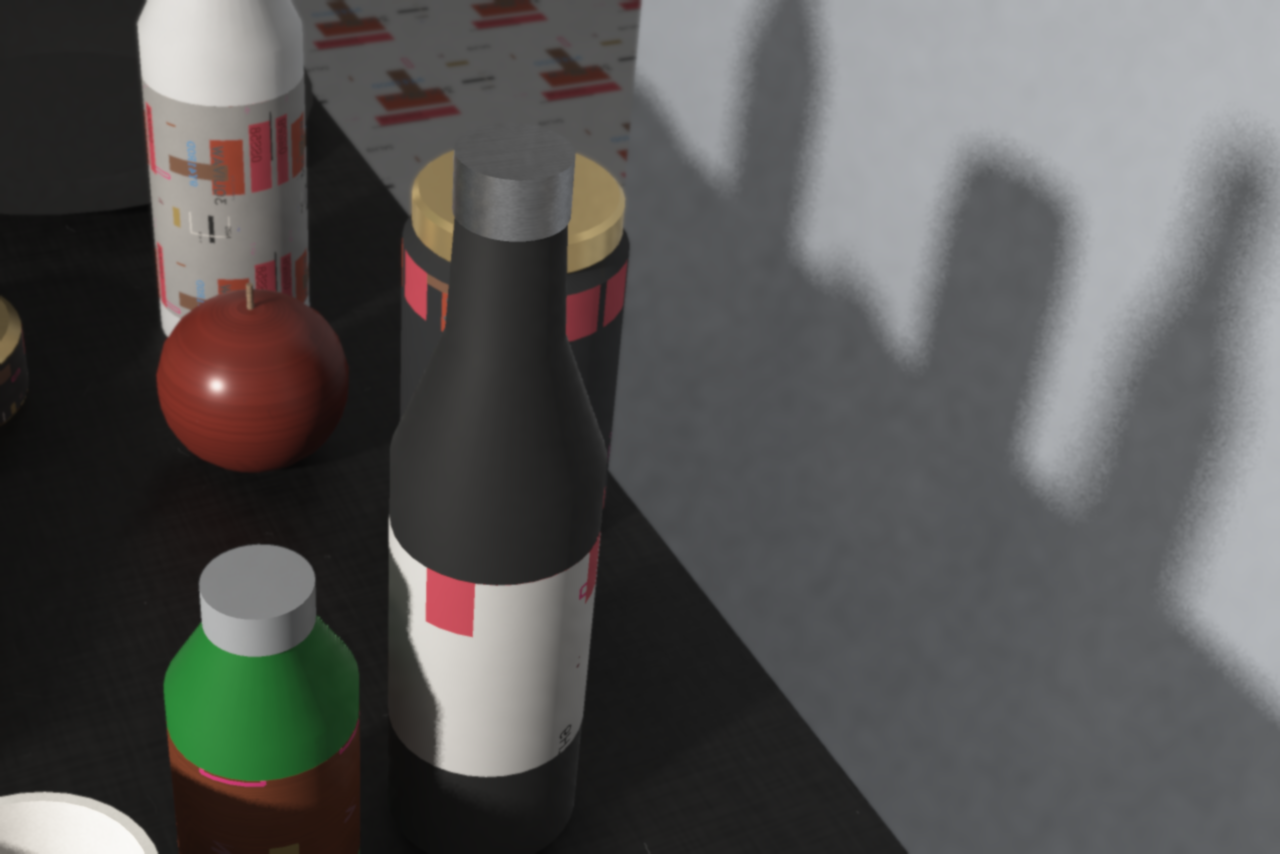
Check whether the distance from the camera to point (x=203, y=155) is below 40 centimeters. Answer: No
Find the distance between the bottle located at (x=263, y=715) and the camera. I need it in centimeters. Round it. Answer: Around 48 centimeters
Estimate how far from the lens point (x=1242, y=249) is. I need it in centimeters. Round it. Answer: Around 82 centimeters
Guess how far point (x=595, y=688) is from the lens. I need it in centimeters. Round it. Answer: Around 62 centimeters
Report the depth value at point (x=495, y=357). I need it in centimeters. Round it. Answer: Around 46 centimeters
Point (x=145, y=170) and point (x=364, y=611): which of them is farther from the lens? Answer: Point (x=145, y=170)
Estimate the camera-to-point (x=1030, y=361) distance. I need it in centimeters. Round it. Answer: Around 97 centimeters
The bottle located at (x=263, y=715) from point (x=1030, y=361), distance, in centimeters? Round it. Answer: Around 59 centimeters
